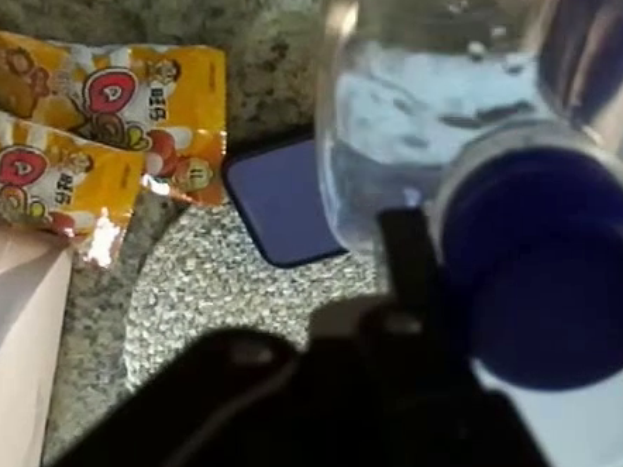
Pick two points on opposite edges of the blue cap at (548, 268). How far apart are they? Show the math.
Actual size ~ 3.4 cm
Endpoints: (506, 155), (592, 382)
Apparent size = sqrt((592 - 506)**2 + (382 - 155)**2) = 243 px
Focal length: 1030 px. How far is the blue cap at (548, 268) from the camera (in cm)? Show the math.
Depth = focal length * actual size / apparent size = 1030 * 3.4 / 243 = 14.4 cm
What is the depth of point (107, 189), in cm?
48.2
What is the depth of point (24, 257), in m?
0.517
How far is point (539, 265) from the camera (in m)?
0.138
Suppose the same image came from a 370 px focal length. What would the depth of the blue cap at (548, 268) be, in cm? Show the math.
Depth = focal length * actual size / apparent size = 370 * 3.4 / 243 = 5.2 cm
